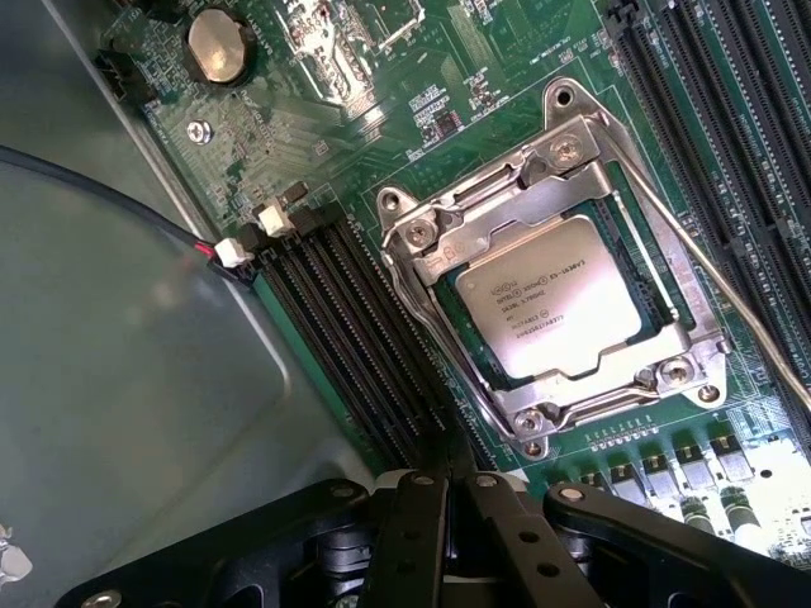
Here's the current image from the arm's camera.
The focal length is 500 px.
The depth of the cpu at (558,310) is 14.4 centimeters.
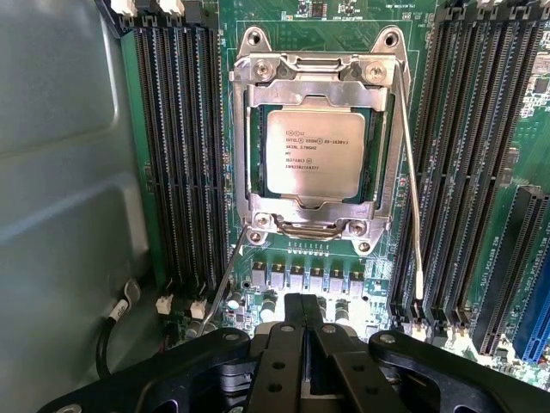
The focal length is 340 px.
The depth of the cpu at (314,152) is 15.2 centimeters.
